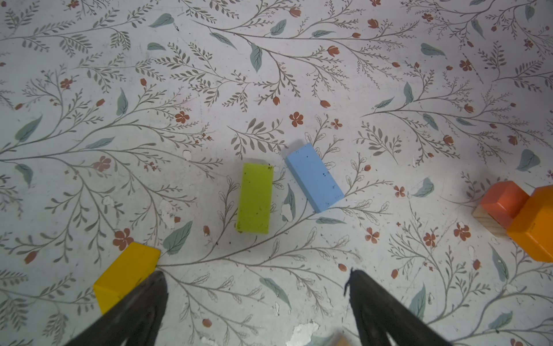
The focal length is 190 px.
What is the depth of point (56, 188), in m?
0.19
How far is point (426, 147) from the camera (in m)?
0.22
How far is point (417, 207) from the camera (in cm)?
20.0
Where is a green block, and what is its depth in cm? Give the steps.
Location: (254, 208)
Edges: (240, 196), (271, 200)
Size in pixels = sqrt((271 - 240)^2 + (200 - 196)^2) = 31 px
Physical size ≈ 2.9 cm
Distance from the camera = focal length * physical size / size in pixels = 190 * 2.9 / 31 = 17.8 cm
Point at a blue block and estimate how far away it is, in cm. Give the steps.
Location: (319, 186)
Edges: (296, 150), (331, 205)
Size in pixels = sqrt((331 - 296)^2 + (205 - 150)^2) = 65 px
Physical size ≈ 6.0 cm
Distance from the camera = focal length * physical size / size in pixels = 190 * 6.0 / 65 = 17.5 cm
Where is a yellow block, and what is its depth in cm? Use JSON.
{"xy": [133, 265], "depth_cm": 16.2}
